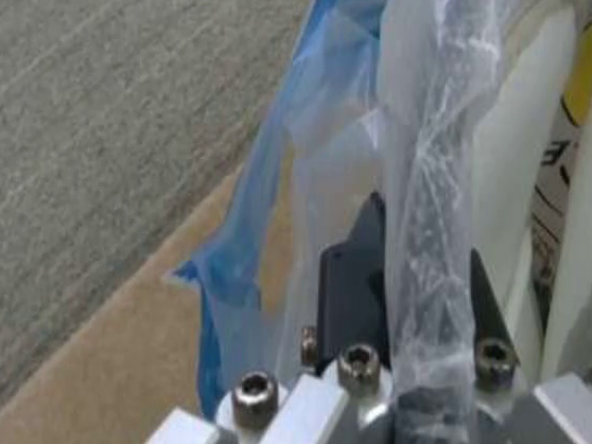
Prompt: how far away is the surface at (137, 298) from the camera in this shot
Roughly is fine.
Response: Roughly 50 cm.

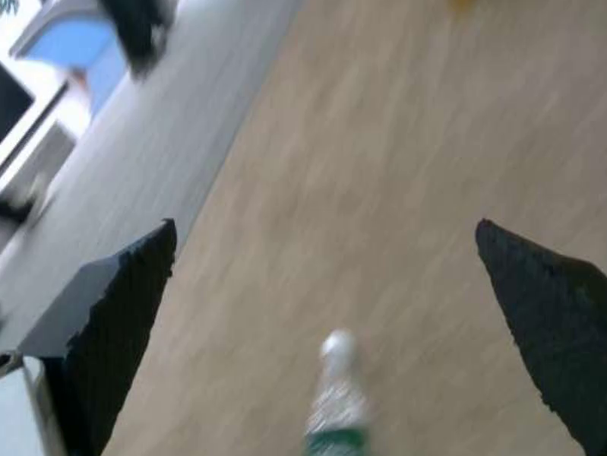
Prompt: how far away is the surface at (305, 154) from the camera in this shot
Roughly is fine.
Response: Roughly 69 cm.

